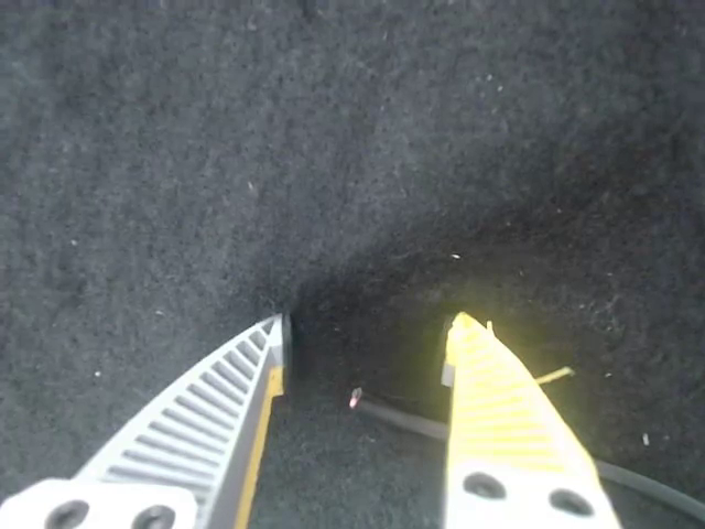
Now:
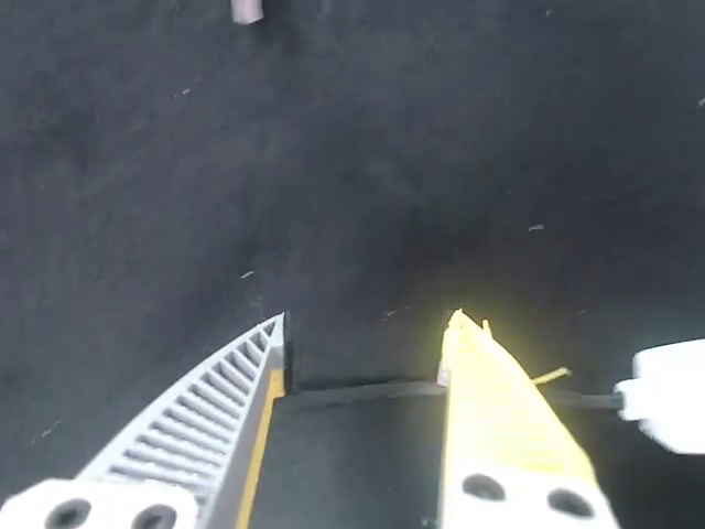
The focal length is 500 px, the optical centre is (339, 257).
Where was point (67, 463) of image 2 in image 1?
[96, 403]
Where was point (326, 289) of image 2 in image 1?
[532, 313]
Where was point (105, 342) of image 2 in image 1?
[205, 270]
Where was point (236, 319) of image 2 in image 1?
[395, 305]
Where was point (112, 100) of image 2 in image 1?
out of view
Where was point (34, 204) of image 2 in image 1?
[169, 34]
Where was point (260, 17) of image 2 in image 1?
out of view
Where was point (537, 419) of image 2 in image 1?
on the gripper
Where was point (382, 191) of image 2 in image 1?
[669, 214]
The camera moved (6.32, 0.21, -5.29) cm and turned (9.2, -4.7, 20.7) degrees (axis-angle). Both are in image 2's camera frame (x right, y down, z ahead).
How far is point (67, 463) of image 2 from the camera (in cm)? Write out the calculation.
Match in image 1: (96, 403)
Lens distortion: small
Corrected for the turn = (96, 403) rotated by (-9.2, 4.7, -20.7) degrees = (212, 562)
Disparity in x = 212 - 67 = 145 px
Pixels from centre = 212 - 339 = -127 px
Depth = (focal length · move right - pixels from centre · move ahead) / disparity = (500 · 6.32 - (-127) · (-5.29)) / 145 = (3160 - 671.83) / 145 = 2488.17 / 145 = 17.2 cm
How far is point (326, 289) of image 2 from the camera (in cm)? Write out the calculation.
Match in image 1: (532, 313)
Lens distortion: small
Corrected for the turn = (532, 313) rotated by (-9.2, 4.7, -20.7) degrees = (607, 313)
Disparity in x = 607 - 326 = 281 px
Pixels from centre = 607 - 339 = 268 px
Depth = (focal length · move right - pixels from centre · move ahead) / disparity = (500 · 6.32 - 268 · (-5.29)) / 281 = (3160 - (-1417.72)) / 281 = 4577.72 / 281 = 16.3 cm
